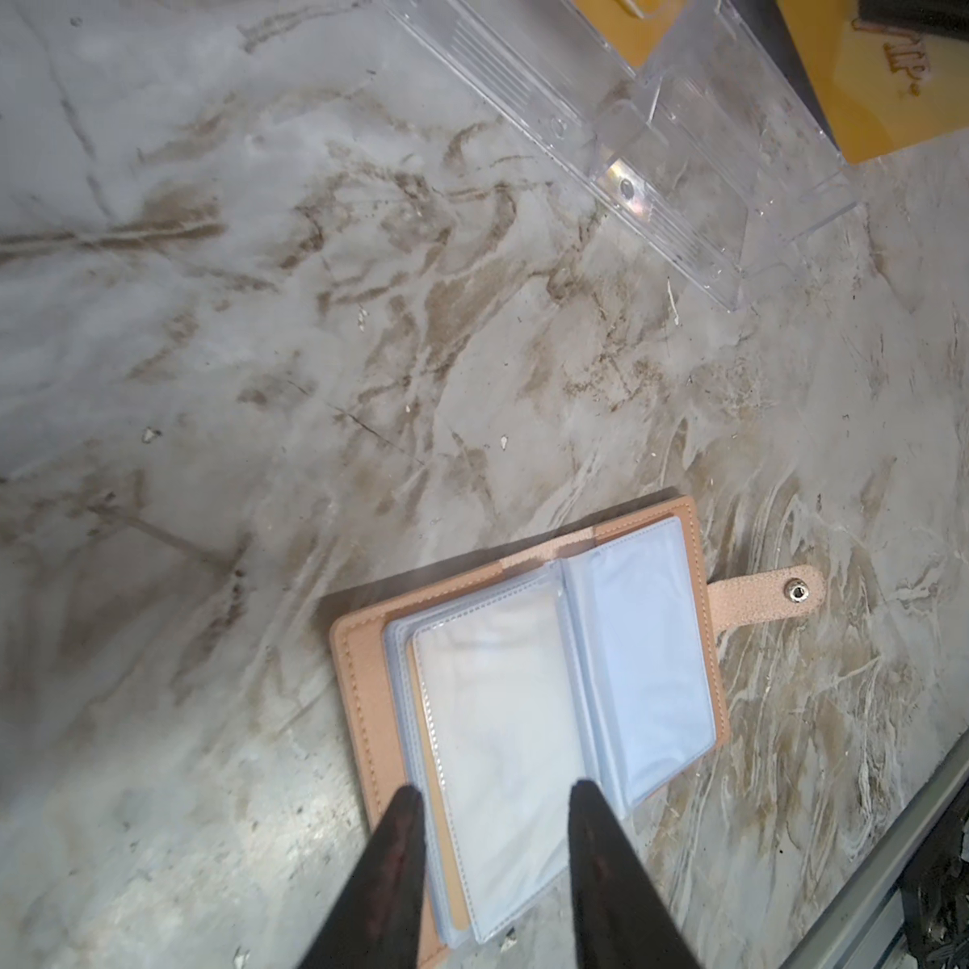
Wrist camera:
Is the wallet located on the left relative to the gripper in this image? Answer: No.
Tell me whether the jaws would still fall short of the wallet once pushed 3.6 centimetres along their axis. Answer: Yes.
